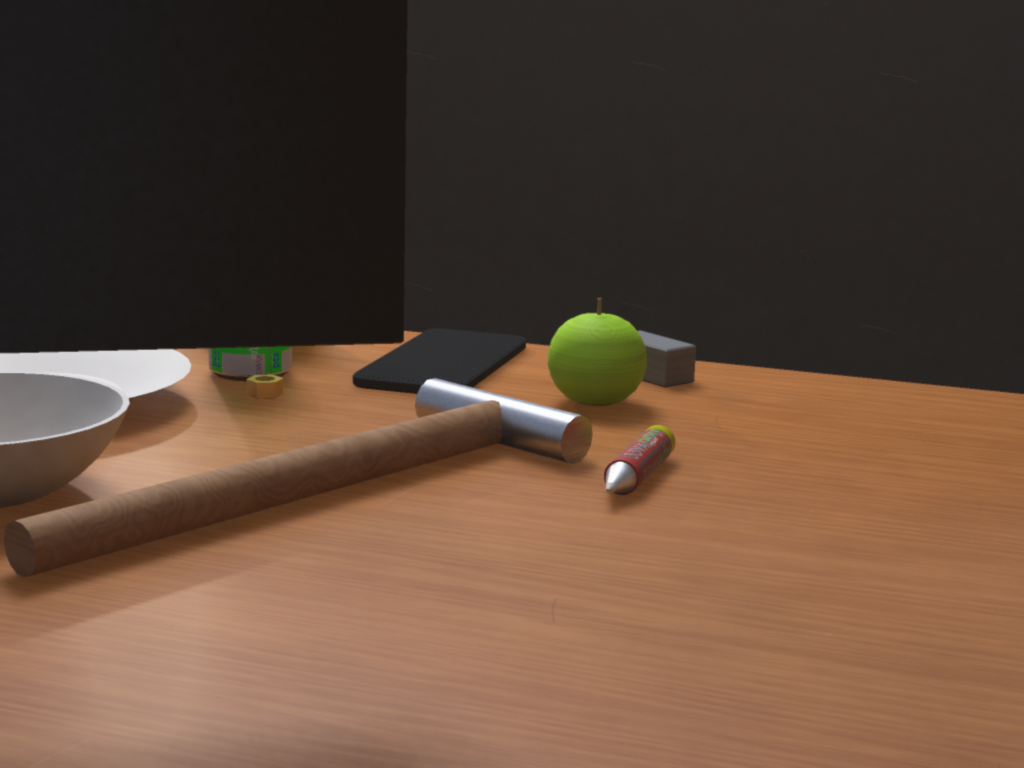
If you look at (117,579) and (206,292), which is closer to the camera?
(206,292)

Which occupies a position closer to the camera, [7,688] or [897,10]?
[7,688]

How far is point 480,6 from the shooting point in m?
1.445

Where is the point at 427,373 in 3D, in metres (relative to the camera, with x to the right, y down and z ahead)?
(-0.053, -0.007, 1.059)

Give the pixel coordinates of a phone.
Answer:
[440,360]

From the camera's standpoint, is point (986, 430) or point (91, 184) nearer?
point (91, 184)

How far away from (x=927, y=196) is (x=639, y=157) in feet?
0.795

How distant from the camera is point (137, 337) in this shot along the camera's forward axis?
0.624 m

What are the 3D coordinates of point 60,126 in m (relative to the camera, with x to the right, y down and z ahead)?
(-0.162, -0.092, 0.599)

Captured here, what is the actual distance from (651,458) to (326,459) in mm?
170

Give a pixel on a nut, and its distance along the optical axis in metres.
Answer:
(264, 386), 1.018 metres

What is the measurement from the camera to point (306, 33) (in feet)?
2.004

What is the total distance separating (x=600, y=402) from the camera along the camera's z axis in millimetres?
1010

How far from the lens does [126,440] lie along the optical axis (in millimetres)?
926

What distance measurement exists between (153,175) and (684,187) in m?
0.862

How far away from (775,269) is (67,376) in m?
0.702

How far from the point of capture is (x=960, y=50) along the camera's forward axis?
132.4 cm

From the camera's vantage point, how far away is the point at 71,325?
0.617 m

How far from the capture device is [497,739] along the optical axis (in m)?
0.582
